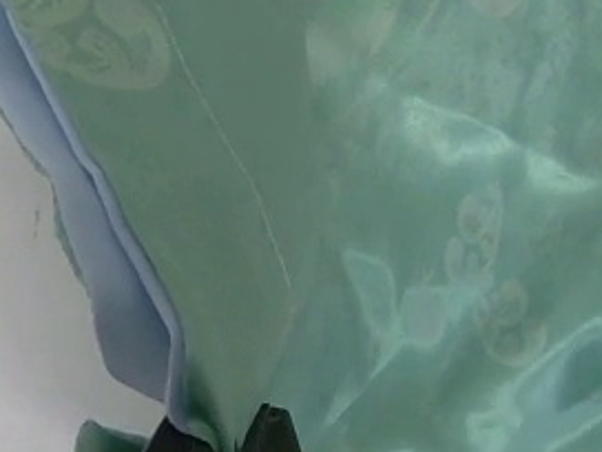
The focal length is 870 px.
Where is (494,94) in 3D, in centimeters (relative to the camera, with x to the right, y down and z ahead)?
(8.1, -5.4, 37.8)

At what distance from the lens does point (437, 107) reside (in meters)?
0.367

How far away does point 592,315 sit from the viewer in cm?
41.5

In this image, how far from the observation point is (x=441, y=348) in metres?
0.381

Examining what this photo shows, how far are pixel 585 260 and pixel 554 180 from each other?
0.140 feet

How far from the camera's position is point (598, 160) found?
0.405 m

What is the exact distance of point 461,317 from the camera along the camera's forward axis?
38.4 centimetres

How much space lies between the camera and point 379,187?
358mm

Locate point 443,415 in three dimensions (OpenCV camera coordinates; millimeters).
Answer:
(64, 85, 388)

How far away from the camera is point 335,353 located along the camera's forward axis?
0.353 meters

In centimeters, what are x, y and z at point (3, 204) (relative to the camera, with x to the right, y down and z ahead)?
(-10.9, -0.8, 31.5)

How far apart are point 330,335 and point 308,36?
116mm

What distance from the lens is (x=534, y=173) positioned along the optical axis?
39.2 cm

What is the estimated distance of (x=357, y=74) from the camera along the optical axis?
350 millimetres
